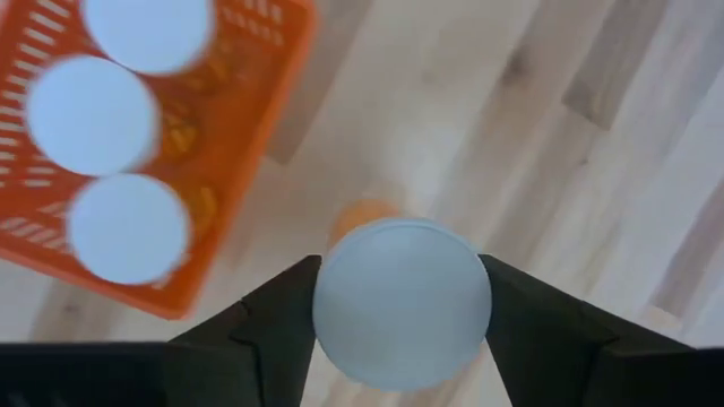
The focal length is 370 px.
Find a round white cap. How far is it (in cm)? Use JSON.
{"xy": [92, 107], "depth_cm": 13.7}
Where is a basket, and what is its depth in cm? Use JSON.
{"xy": [269, 26], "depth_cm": 18.8}
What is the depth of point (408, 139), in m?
0.222
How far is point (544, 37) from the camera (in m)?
0.224
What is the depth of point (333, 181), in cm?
22.0
